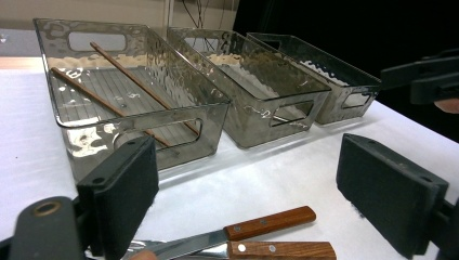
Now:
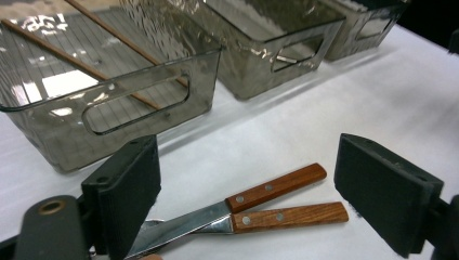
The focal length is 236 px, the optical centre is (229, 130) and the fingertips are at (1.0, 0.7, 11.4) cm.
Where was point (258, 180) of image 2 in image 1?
[254, 215]
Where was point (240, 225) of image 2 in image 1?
[236, 252]
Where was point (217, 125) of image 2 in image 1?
[219, 166]
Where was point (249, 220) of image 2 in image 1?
[244, 248]
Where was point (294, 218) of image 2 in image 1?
[286, 251]
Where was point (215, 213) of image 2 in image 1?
[214, 239]
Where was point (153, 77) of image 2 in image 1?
[168, 118]
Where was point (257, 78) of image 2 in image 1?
[256, 131]
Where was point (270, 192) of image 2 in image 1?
[264, 225]
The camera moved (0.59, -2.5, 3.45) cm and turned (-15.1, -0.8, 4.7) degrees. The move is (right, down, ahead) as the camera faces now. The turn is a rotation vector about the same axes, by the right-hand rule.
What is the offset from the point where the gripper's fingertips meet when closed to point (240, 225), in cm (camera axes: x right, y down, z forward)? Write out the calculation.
Match in image 1: (236, 252)
Lens distortion: small
Without the rotation = (236, 252) rotated by (15.1, 0.8, -4.7) degrees = (245, 180)
Disparity in y = 180 - 225 = -45 px
Pixels from centre = 180 - 130 = 50 px
Depth = (focal length * move down - pixels from centre * move ahead) / disparity = (236 * (-2.5) - 50 * 3.45) / (-45) = (-590 - 172.5) / (-45) = -762.5 / (-45) = 16.9 cm
Right of the camera = (x - centre x) * depth / focal length = (240 - 229) * 16.9 / 236 = 0.8 cm
Down from the camera = (y - centre y) * depth / focal length = (225 - 130) * 16.9 / 236 = 6.8 cm
From the fingertips = (right, down, depth) - fingertips = (0.8, 6.8, 16.9) - (1.0, 0.7, 11.4) = (-0.2, 6.1, 5.5) cm
Would closing now pinch that exact spot? no
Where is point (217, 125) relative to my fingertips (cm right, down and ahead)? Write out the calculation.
Match in image 1: (219, 166)
Lens distortion: small
Without the rotation = (219, 166) rotated by (15.1, 0.8, -4.7) degrees = (223, 104)
Disparity in y = 104 - 125 = -21 px
Pixels from centre = 104 - 130 = -26 px
Depth = (focal length * move down - pixels from centre * move ahead) / disparity = (236 * (-2.5) - (-26) * 3.45) / (-21) = (-590 - (-89.7)) / (-21) = -500.3 / (-21) = 23.8 cm
Right of the camera = (x - centre x) * depth / focal length = (217 - 229) * 23.8 / 236 = -1.2 cm
Down from the camera = (y - centre y) * depth / focal length = (125 - 130) * 23.8 / 236 = -0.5 cm
From the fingertips = (right, down, depth) - fingertips = (-1.2, -0.5, 23.8) - (1.0, 0.7, 11.4) = (-2.2, -1.2, 12.4) cm
Would closing now pinch that exact spot? no
